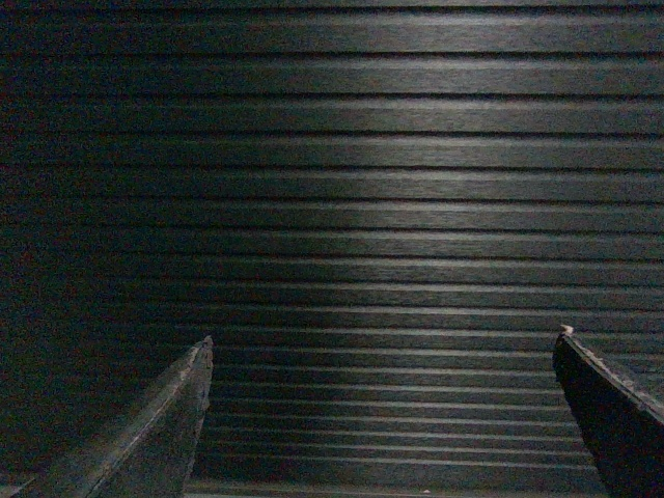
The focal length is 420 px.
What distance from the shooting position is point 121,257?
1.035 feet

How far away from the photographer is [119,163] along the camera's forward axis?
0.281 metres

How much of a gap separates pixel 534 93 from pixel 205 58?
0.656ft

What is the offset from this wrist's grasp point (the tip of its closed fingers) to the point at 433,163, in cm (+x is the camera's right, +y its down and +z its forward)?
(5.2, -8.5, 17.1)

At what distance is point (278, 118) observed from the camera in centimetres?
26.3

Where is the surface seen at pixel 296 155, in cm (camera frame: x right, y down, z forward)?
(-2.8, -6.7, 27.3)

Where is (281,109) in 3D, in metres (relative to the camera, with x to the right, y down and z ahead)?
(-0.036, -0.093, 0.261)

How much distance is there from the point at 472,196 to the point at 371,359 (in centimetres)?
16.5

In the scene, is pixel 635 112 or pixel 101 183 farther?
pixel 101 183

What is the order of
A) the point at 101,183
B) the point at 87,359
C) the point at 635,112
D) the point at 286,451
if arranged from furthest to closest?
the point at 286,451 → the point at 87,359 → the point at 101,183 → the point at 635,112

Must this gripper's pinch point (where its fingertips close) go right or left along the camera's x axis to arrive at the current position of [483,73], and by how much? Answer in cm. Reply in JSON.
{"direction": "right", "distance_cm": 7.7}

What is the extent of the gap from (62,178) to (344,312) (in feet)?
0.743

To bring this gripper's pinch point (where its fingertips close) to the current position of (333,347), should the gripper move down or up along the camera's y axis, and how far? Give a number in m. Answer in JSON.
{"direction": "down", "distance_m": 0.054}

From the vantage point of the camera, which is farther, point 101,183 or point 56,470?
point 101,183

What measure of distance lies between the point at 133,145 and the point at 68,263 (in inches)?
4.53

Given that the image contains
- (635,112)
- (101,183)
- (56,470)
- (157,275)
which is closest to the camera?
(56,470)

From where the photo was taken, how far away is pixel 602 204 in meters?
0.283

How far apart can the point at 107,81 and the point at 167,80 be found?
0.126 feet

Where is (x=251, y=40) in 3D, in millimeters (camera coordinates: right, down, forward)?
(-52, -128, 244)

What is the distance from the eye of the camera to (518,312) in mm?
328

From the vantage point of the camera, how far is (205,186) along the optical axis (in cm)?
28.7

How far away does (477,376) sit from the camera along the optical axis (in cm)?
36.5

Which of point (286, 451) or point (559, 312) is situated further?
point (286, 451)

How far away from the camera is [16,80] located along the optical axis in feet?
0.851

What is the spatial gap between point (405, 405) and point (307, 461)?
0.126 m

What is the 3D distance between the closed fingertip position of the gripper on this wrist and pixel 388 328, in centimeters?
24.8

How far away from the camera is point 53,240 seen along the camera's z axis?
0.310m
